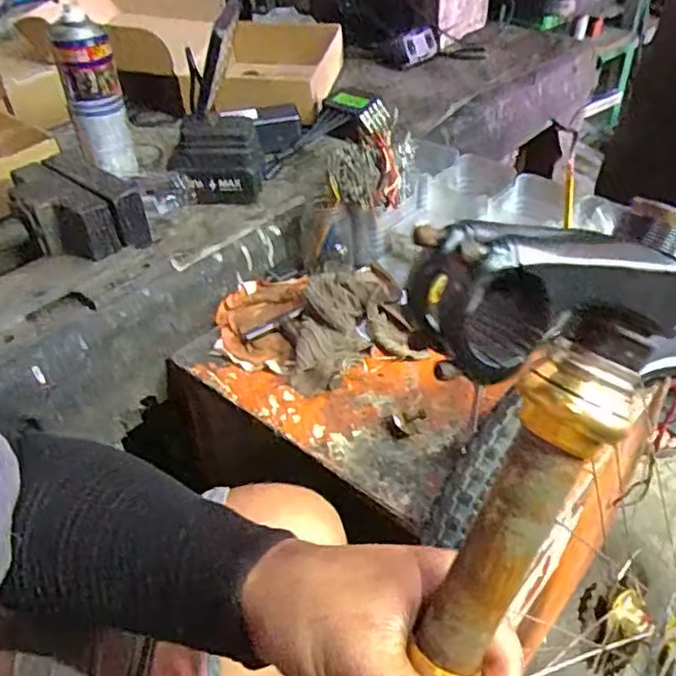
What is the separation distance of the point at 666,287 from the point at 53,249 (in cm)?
63.4

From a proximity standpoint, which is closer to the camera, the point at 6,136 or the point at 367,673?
the point at 367,673

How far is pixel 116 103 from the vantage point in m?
0.828

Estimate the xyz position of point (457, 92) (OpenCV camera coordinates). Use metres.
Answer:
(0.206, -0.423, 1.136)

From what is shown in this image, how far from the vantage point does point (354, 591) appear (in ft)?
0.936

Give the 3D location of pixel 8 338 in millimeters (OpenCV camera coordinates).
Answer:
(-312, 0, 647)

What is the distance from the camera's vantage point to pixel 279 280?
2.683 feet

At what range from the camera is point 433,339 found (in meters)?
0.234

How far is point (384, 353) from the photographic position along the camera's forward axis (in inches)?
29.24

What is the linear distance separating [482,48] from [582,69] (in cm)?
21.3

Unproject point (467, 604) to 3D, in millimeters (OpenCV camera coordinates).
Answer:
(52, 107, 265)

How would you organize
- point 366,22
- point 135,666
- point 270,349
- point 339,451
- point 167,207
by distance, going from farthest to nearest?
1. point 366,22
2. point 167,207
3. point 270,349
4. point 339,451
5. point 135,666

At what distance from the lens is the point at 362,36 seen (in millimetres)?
1395

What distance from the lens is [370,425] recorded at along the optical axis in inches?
26.23

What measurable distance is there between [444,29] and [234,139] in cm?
68.4

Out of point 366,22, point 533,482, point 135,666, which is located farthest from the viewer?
point 366,22

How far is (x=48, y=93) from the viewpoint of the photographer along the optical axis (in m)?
1.041

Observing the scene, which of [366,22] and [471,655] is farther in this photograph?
[366,22]

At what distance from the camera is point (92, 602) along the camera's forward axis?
0.400 metres

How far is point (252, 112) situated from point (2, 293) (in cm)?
43.0

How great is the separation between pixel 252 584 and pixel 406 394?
40.1 centimetres

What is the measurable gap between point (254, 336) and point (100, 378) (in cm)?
16.9
